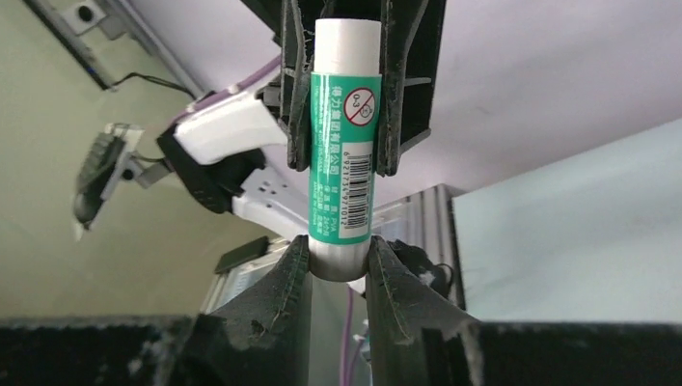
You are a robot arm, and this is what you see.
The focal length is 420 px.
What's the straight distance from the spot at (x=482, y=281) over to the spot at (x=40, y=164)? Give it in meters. I get 1.153 meters.
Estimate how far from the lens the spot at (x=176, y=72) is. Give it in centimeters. I'd estimate 69.3 centimeters.
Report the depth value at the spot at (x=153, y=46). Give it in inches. The camera is 26.4 inches from the spot at (x=153, y=46).
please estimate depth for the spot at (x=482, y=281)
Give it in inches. Depth: 22.9 inches.
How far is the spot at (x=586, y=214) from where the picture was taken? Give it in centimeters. 57.1 centimeters from the camera.
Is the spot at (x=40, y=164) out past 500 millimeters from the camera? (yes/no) Yes.
